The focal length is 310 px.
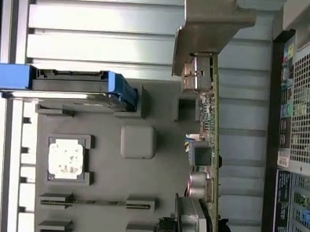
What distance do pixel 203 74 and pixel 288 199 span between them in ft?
0.998

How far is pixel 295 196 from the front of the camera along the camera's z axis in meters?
0.361

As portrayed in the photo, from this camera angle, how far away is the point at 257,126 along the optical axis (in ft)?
1.314

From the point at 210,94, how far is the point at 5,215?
390 mm

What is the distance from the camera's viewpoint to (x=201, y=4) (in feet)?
0.368

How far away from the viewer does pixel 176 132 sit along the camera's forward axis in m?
0.405

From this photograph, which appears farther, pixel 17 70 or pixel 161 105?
pixel 161 105

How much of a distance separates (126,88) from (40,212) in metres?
0.225

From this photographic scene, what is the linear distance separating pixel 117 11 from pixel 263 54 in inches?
7.93

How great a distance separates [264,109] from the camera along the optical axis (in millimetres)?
401

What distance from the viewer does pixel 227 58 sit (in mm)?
410

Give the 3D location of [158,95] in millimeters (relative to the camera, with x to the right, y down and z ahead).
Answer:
(5, -27, 411)

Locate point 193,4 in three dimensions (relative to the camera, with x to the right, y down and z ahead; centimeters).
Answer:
(1.4, -4.0, 11.2)

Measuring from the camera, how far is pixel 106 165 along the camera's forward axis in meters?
0.408

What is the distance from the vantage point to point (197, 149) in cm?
14.4

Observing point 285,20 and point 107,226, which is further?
point 107,226

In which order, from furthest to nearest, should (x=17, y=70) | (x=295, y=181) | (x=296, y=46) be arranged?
(x=295, y=181) > (x=296, y=46) > (x=17, y=70)
